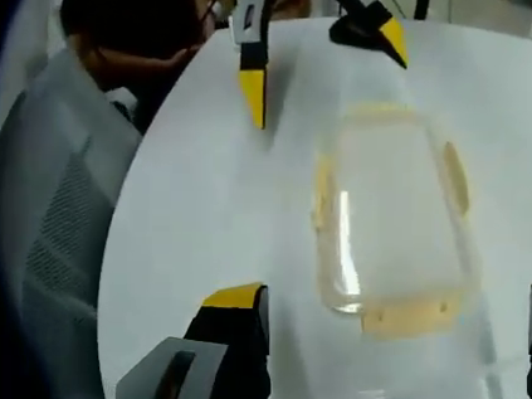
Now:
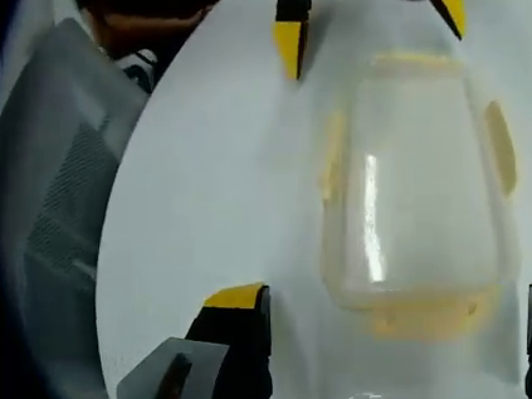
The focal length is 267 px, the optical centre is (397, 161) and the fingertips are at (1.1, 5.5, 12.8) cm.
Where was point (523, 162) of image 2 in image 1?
[476, 188]
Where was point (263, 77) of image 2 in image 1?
[233, 123]
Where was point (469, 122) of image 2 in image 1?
[430, 161]
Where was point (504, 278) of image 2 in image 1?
[469, 281]
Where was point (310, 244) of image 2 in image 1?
[299, 265]
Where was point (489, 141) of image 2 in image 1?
[447, 175]
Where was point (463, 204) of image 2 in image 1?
[427, 225]
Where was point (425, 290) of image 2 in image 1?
[404, 293]
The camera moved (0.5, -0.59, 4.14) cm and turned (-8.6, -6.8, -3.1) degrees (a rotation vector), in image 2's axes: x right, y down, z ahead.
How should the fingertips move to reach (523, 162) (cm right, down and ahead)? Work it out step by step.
Match in image 1: (476, 188)
Lens distortion: too large to triangulate
Depth by eye ≈ 17.9 cm
Right of the camera ≈ 9.2 cm
Down from the camera ≈ 0.1 cm
From the fingertips = (right, down, depth) - fingertips = (9.2, 0.1, 17.9) - (1.1, 5.5, 12.8) = (8.1, -5.4, 5.1) cm
Between the fingers? no
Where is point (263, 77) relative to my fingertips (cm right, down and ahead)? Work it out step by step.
Match in image 1: (233, 123)
Lens distortion: too large to triangulate
Depth by eye ≈ 20.5 cm
Right of the camera ≈ -11.8 cm
Down from the camera ≈ -7.4 cm
From the fingertips = (right, down, depth) - fingertips = (-11.8, -7.4, 20.5) - (1.1, 5.5, 12.8) = (-12.9, -12.9, 7.7) cm
Between the fingers? no
